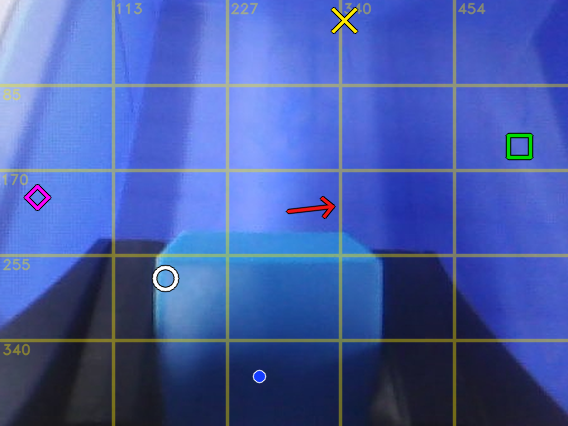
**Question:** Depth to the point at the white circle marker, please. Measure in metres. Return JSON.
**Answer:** {"value_m": 0.092}

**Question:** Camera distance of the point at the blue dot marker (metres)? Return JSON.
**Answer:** {"value_m": 0.095}

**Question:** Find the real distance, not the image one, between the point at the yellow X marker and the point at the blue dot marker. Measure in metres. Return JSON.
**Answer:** {"value_m": 0.452}

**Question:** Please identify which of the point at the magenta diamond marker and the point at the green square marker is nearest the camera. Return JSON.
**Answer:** {"value": "point at the magenta diamond marker"}

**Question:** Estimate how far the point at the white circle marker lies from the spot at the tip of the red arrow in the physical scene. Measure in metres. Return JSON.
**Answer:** {"value_m": 0.327}

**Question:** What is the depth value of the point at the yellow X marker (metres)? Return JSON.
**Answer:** {"value_m": 0.505}

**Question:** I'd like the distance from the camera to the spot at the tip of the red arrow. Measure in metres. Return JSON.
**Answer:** {"value_m": 0.415}

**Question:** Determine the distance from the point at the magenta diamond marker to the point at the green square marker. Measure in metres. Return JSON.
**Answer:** {"value_m": 0.348}

